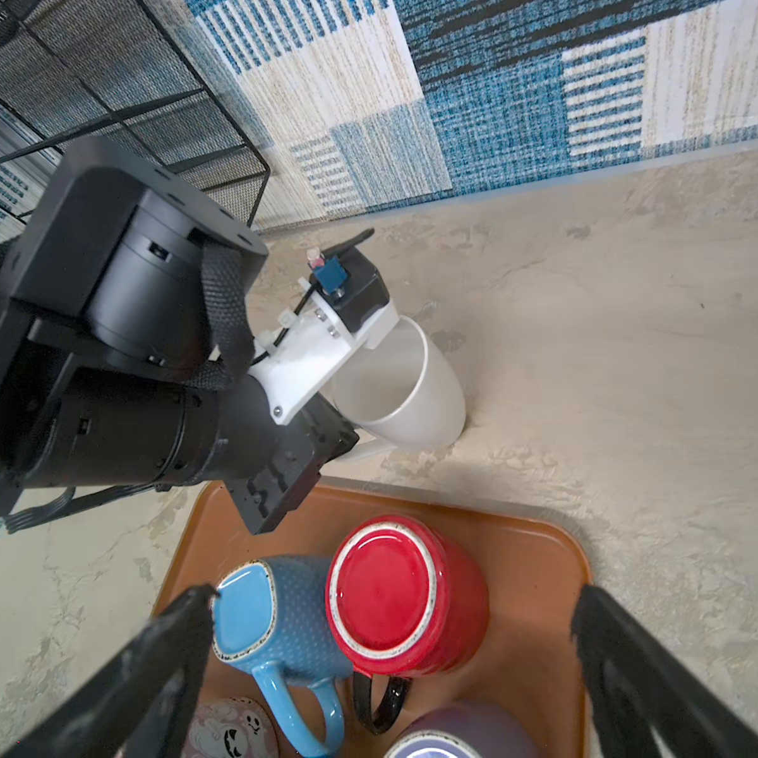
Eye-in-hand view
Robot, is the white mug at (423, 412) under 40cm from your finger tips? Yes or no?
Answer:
yes
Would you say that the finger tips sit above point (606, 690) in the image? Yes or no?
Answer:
yes
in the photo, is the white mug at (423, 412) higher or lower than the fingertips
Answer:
higher
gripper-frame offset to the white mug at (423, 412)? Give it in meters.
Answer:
0.024m right, 0.070m down, 0.195m forward
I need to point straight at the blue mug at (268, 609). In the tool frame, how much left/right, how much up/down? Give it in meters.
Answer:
0.073m left, 0.146m down
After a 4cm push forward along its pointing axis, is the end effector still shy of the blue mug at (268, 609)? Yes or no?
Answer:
yes
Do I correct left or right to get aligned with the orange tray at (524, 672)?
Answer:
right
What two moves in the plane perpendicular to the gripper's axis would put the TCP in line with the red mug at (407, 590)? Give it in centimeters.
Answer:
1.0cm right, 12.9cm down
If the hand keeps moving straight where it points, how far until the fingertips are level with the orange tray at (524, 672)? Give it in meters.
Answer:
roughly 0.102m
